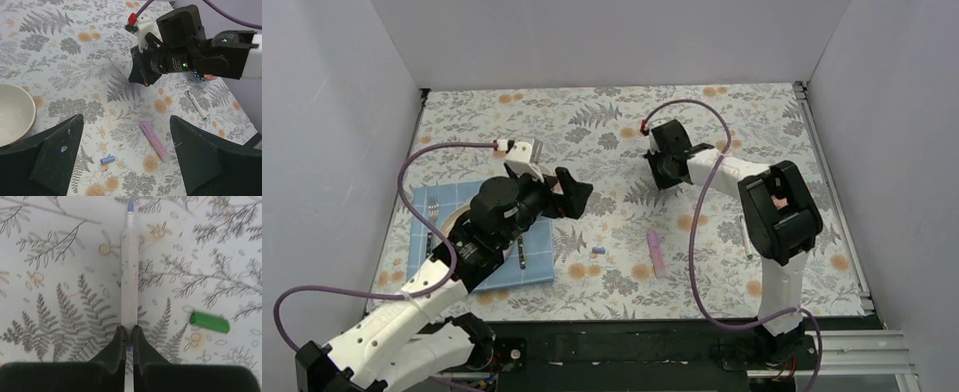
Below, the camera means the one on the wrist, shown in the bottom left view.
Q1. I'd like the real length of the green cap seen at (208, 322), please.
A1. about 33 millimeters

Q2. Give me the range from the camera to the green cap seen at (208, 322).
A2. about 149 millimeters

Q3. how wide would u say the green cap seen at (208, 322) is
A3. about 13 millimeters

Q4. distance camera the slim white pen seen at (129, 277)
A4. about 135 millimeters

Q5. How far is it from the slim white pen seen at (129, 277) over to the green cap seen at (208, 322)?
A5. about 75 millimeters

